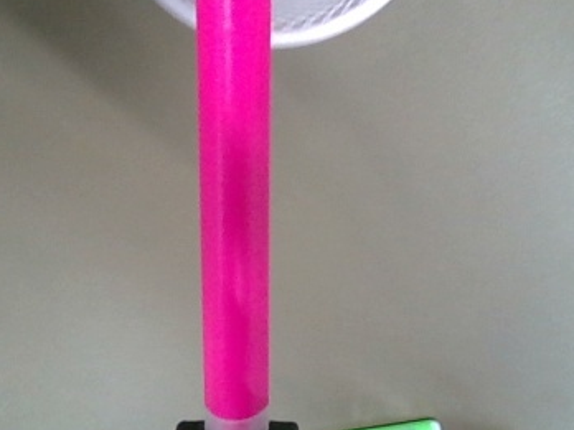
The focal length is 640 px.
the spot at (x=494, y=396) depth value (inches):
23.9
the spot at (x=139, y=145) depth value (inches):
13.4
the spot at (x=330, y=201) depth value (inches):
15.3
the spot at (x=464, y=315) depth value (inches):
19.6
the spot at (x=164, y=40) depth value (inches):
11.7
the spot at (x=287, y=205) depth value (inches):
15.2
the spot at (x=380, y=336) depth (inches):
19.9
